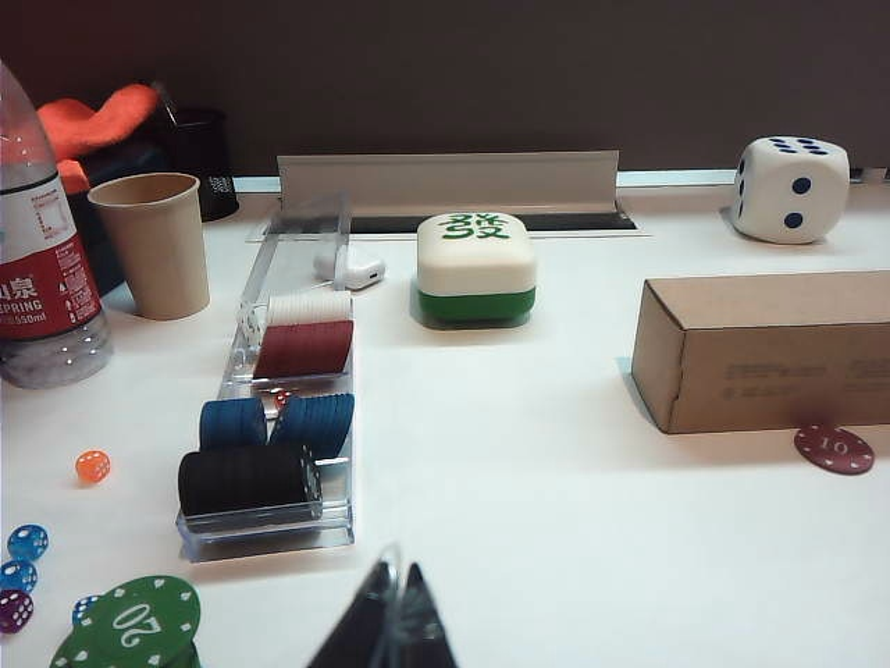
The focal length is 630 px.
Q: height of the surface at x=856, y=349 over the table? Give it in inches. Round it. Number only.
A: 2
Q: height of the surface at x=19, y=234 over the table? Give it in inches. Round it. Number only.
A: 4
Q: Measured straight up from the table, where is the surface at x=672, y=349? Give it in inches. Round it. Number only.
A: 2
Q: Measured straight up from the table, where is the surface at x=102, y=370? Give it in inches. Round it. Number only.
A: 0
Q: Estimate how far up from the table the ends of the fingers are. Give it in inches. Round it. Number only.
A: 6
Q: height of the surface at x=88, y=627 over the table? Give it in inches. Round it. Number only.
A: 2
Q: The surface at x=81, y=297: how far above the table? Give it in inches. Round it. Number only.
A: 2
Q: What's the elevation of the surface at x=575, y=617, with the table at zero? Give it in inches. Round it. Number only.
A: 0
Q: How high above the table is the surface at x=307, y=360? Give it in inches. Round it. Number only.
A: 1
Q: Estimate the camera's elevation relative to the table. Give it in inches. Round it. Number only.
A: 9
